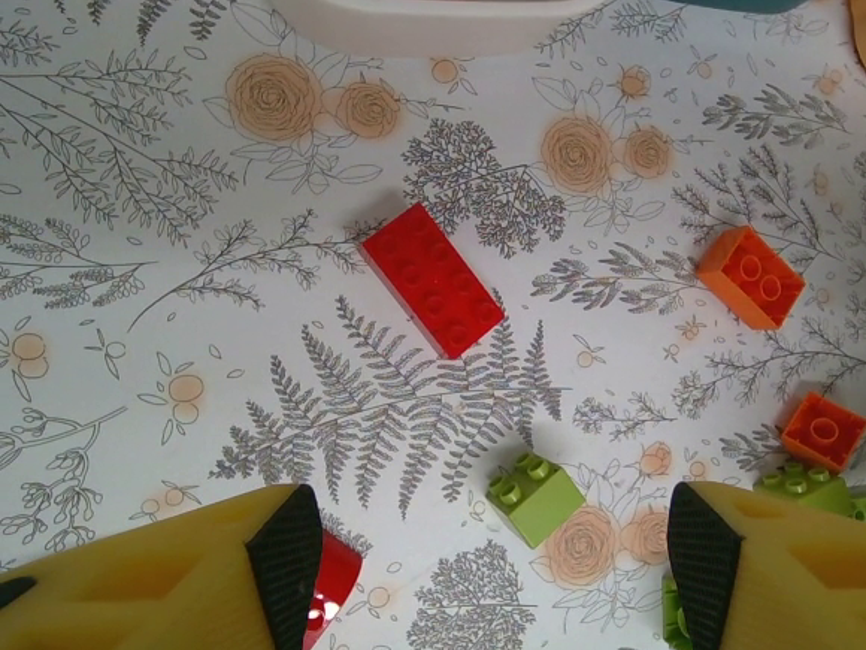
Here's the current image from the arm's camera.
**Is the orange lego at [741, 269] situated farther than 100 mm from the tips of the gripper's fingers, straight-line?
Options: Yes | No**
Yes

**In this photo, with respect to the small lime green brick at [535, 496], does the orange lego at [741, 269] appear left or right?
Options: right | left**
right

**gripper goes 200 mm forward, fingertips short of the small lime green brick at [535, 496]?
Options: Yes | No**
No

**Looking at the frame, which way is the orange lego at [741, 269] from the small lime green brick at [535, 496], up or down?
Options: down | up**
up

